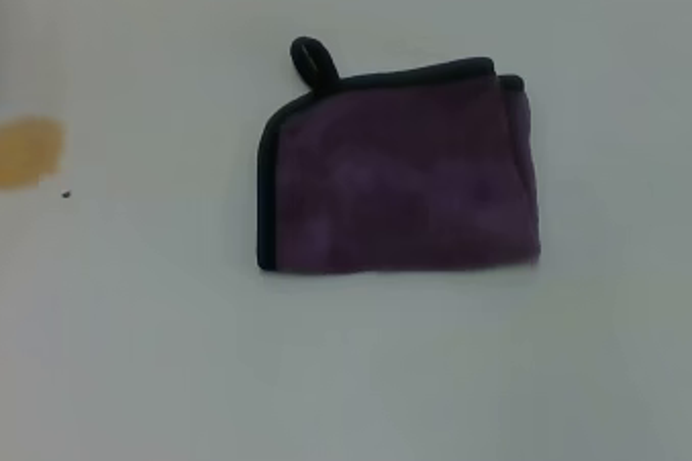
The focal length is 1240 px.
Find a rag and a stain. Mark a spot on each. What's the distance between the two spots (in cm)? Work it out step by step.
Rag: pixel (403, 174), depth ≈ 57.4 cm
Stain: pixel (7, 156), depth ≈ 59.5 cm
Gap in the image plane ≈ 18.9 cm
Depth gap = 59.5 - 57.4 = 2.1 cm
Distance = √(gap in the image plane² + depth gap²) = √(18.9² + 2.1²) = 19.0 cm
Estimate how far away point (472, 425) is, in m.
0.518
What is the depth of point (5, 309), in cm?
54.9
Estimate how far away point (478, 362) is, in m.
0.534
